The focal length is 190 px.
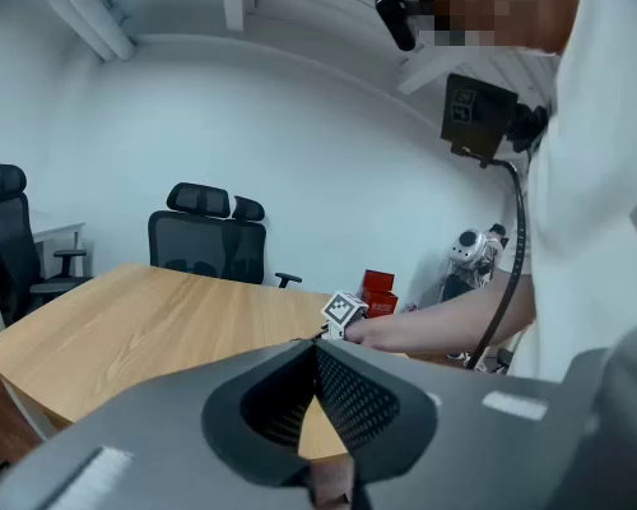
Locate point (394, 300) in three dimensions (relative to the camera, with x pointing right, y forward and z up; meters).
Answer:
(0.678, 1.633, -0.408)

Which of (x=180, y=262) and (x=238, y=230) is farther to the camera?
(x=238, y=230)

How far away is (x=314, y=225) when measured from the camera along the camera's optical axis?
1.48 meters

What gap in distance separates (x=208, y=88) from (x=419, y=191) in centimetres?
196.9

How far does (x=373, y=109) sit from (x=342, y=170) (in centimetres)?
63.0

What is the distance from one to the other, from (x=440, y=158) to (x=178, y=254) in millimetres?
2301

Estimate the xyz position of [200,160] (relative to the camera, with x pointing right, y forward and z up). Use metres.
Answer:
(-0.825, 1.145, 0.660)

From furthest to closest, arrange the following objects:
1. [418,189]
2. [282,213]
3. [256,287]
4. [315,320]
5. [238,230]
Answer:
[418,189]
[282,213]
[238,230]
[256,287]
[315,320]

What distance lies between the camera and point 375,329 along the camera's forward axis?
0.36m

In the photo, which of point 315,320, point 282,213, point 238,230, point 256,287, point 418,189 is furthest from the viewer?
point 418,189

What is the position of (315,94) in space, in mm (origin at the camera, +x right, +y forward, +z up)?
(-29, 1211, 1219)

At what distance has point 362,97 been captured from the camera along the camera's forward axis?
1.29 metres

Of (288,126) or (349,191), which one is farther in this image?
(349,191)

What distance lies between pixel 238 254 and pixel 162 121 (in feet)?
3.77

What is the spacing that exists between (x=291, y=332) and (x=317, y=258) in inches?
38.83

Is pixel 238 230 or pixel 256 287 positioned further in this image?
pixel 238 230

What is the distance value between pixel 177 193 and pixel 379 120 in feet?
5.16

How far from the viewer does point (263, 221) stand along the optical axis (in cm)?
136.9

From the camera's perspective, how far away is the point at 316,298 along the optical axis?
92.4cm

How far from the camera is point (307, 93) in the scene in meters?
1.20

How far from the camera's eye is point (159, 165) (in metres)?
1.07

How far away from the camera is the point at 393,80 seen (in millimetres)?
1289

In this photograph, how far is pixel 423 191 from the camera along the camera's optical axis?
166.1 cm
